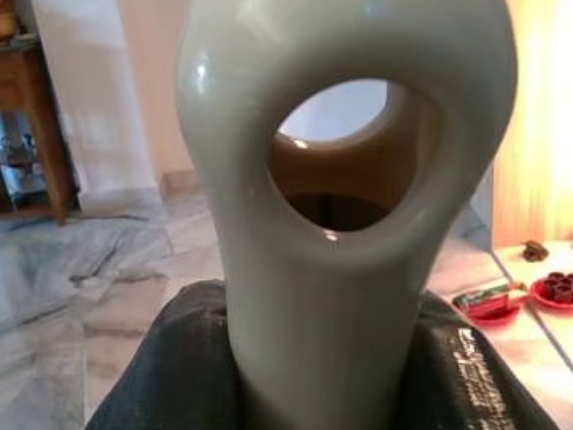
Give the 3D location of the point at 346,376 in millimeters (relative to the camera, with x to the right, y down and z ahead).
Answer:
(6, 17, 67)

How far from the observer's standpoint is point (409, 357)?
0.07 metres

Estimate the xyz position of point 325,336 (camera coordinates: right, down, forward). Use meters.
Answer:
(0.004, 0.012, 0.064)

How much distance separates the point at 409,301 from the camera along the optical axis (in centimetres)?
6.7

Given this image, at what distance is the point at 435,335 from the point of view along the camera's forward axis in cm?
7.8

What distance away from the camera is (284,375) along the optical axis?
0.222ft

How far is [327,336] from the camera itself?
0.06m

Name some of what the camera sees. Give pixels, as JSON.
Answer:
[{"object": "broom handle", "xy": [336, 201]}]

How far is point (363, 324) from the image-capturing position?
6.4 centimetres

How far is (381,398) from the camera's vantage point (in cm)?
7.1

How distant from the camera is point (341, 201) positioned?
7.2cm
